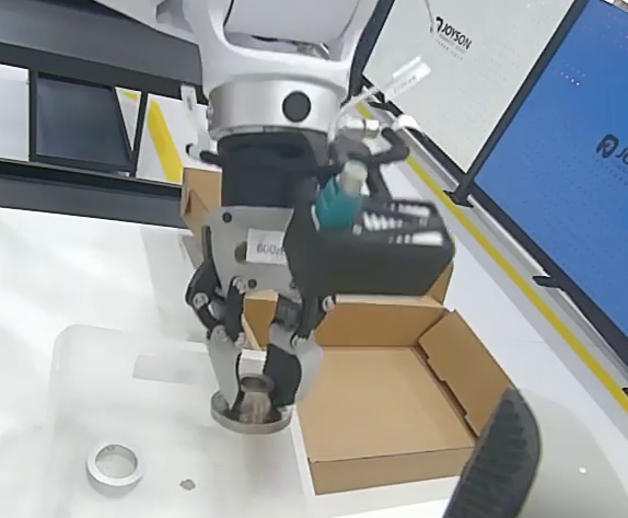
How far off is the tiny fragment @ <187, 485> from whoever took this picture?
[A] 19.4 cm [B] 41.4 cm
B
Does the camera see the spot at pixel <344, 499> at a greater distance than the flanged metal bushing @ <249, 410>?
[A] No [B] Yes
B
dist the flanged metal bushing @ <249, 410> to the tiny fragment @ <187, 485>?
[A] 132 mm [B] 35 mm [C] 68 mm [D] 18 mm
A
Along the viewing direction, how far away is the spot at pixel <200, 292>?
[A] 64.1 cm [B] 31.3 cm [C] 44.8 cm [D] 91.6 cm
B
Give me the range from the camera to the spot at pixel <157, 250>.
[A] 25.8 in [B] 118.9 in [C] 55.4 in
A
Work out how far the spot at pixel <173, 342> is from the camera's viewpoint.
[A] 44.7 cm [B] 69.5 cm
A
